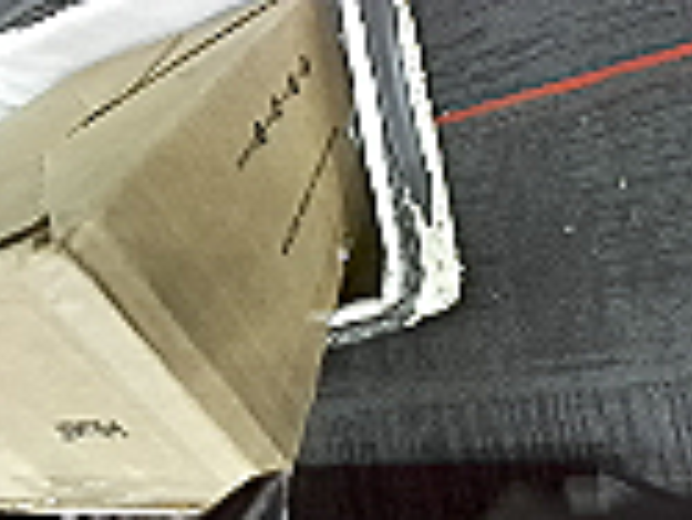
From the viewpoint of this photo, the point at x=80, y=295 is 13.6 centimetres away.
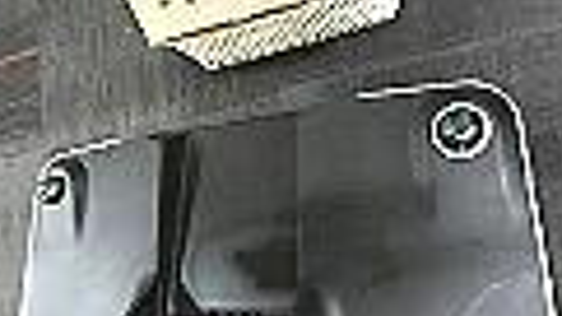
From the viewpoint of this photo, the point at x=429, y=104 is 39.9 centimetres away.
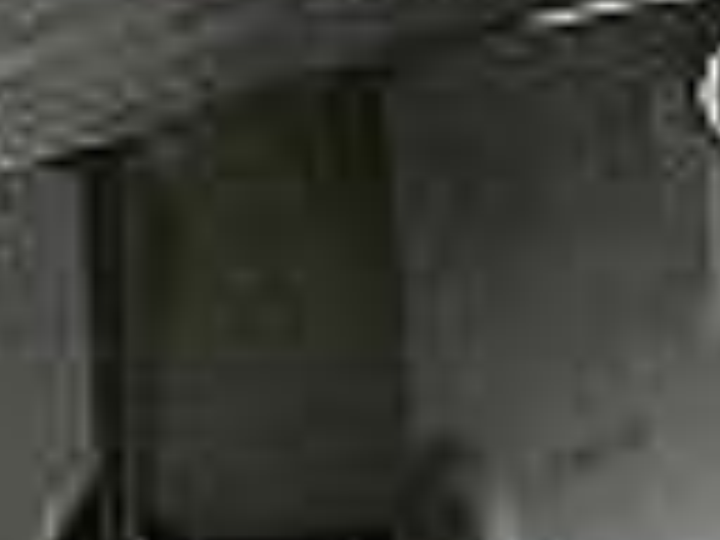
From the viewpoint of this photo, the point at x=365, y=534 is 48.0 centimetres away.
